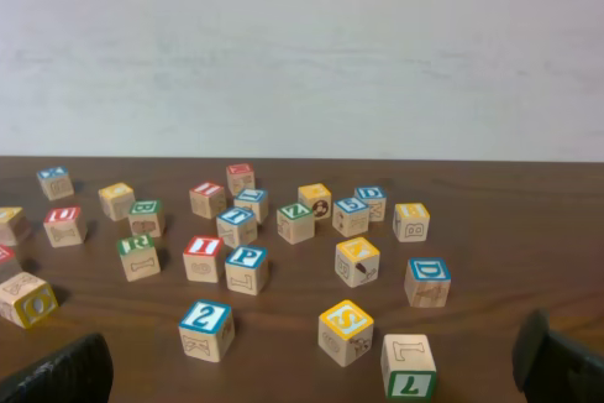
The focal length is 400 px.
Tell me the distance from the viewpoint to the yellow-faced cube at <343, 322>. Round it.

28 centimetres.

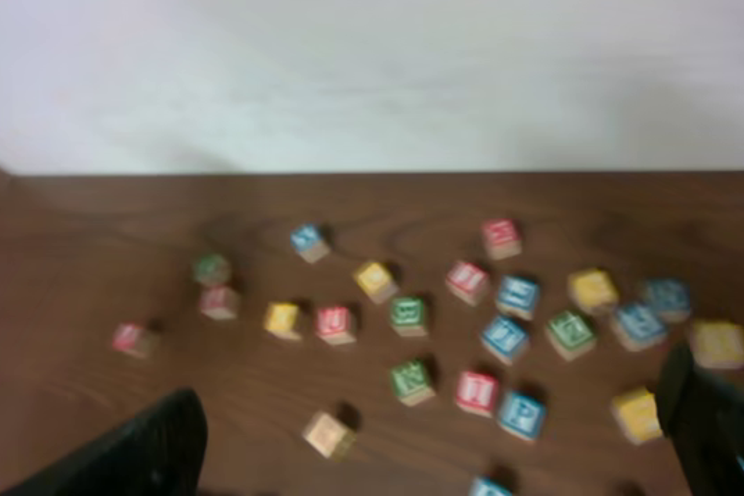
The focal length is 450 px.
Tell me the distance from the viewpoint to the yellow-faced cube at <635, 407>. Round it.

37 centimetres.

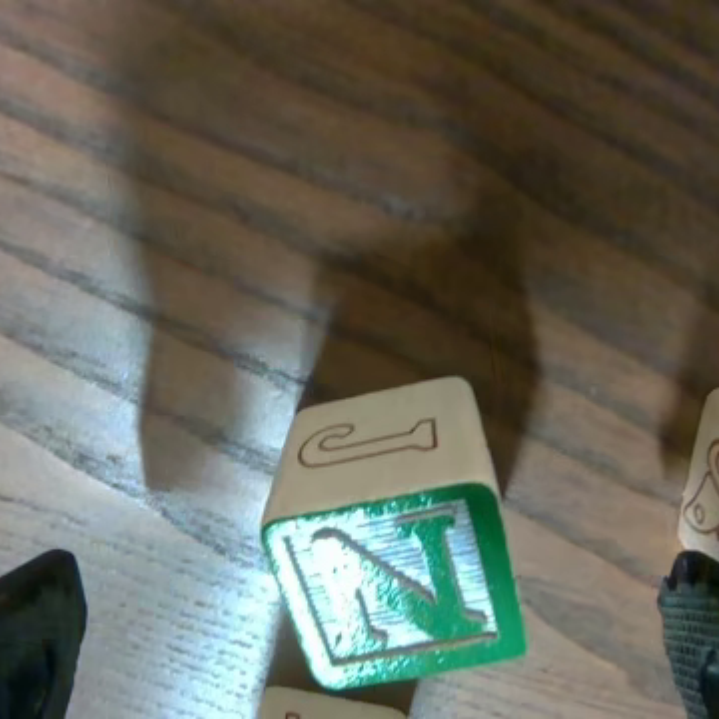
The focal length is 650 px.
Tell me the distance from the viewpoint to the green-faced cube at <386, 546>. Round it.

8 centimetres.

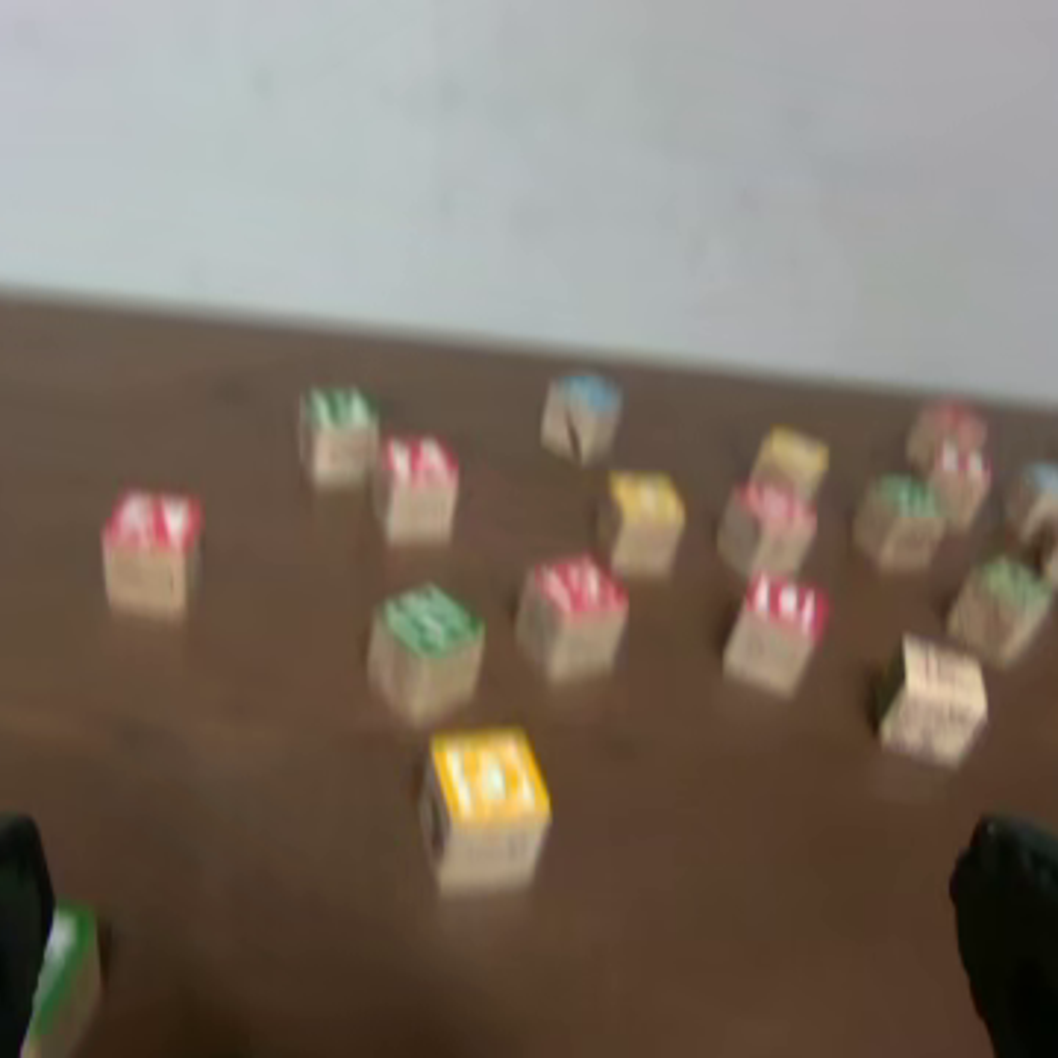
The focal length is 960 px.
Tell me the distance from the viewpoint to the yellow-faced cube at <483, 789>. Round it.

28 centimetres.

